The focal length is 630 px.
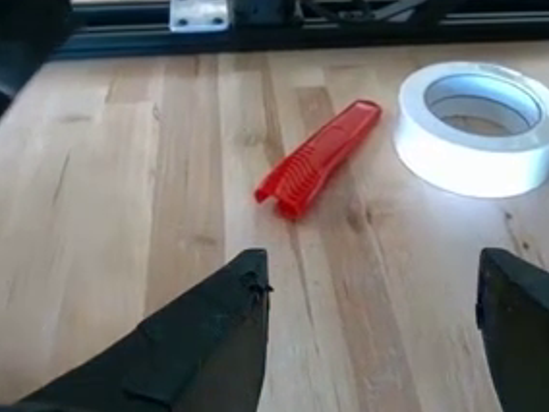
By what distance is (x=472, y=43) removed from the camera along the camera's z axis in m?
0.560

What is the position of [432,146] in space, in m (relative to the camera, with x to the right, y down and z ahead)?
(0.103, -0.039, 0.401)

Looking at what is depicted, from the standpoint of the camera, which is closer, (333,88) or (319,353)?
(319,353)

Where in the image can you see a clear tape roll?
(480, 124)

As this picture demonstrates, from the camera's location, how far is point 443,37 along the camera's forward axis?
556mm

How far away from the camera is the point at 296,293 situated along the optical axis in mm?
349

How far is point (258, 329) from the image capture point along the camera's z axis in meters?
0.094

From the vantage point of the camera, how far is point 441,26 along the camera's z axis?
0.551 metres

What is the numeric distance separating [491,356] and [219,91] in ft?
1.410

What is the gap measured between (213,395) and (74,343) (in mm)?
278

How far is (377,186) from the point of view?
41.4 centimetres

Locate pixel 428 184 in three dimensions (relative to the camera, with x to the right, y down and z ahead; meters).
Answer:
(0.104, -0.014, 0.415)

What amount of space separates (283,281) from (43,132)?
226mm

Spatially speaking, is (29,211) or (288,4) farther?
(288,4)

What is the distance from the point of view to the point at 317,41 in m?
0.552

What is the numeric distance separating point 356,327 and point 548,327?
25.6 centimetres

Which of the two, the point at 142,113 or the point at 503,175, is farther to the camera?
the point at 142,113

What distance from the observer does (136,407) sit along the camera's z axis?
2.31 inches
